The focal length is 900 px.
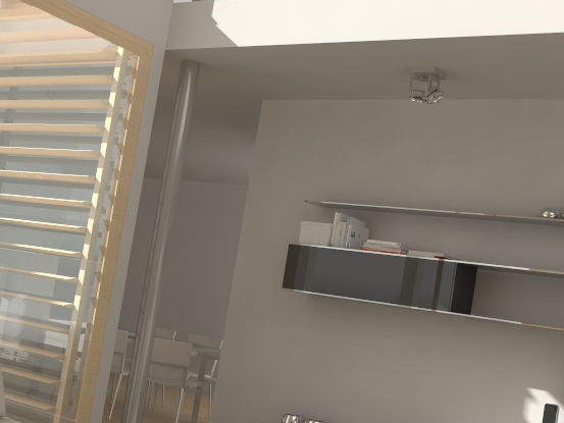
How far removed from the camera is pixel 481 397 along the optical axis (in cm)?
526

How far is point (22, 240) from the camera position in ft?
16.2

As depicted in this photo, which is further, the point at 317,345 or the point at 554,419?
the point at 317,345

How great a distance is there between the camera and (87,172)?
5264mm

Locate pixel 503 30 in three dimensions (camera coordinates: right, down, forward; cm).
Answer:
(107, -88, 441)

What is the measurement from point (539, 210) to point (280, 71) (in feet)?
5.95

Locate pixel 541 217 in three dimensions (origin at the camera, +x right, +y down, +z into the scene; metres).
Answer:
(1.48, 0.04, 5.15)

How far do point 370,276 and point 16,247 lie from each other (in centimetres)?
207

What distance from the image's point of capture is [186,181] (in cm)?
1207

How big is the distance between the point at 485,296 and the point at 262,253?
1705 millimetres

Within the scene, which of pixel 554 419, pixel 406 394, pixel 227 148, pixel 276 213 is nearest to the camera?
pixel 554 419

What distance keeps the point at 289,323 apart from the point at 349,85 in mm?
1648

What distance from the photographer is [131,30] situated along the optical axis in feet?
18.0

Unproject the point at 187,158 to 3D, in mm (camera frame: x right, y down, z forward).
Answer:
(-1047, -581, 10077)

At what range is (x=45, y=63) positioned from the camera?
16.3 ft

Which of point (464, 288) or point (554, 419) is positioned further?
point (464, 288)

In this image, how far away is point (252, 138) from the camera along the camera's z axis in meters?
8.20

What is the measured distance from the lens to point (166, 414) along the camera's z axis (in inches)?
354

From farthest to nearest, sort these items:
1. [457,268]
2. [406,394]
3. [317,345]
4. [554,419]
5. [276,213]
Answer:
[276,213], [317,345], [406,394], [457,268], [554,419]

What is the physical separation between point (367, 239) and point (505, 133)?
1.10 m

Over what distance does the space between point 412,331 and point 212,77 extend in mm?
2190

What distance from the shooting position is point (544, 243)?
5.22 meters
